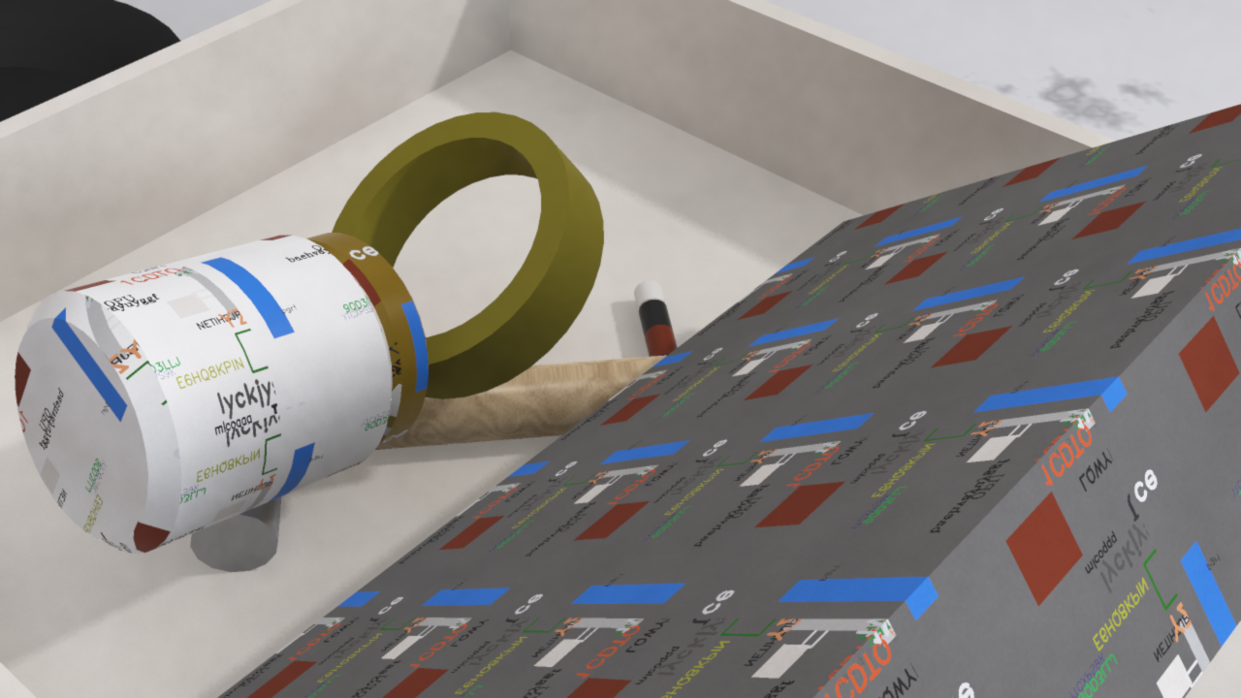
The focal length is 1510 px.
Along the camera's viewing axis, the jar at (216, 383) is 40.2 cm out.
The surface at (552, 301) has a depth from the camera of 47.6 cm.
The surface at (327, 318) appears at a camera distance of 43.3 cm.
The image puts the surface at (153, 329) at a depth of 39.8 cm.
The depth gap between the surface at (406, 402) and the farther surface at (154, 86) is 12.0 cm.
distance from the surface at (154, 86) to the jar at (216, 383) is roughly 22.2 cm
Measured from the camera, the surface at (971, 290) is 38.3 cm away.
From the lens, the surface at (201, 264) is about 43.0 cm away.
